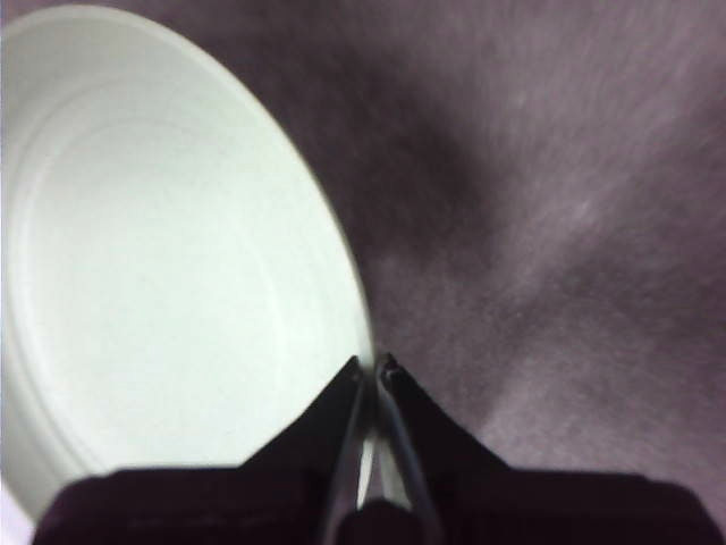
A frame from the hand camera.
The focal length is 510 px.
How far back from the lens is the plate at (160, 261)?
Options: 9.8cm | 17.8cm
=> 17.8cm
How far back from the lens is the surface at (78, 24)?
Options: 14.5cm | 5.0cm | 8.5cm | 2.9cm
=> 14.5cm
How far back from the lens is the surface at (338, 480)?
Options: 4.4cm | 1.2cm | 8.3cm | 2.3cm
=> 8.3cm
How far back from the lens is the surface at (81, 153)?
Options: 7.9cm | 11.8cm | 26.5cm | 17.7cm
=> 17.7cm
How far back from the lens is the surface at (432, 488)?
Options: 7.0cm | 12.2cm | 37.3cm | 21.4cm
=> 7.0cm
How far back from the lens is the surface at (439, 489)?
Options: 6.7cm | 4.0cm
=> 6.7cm
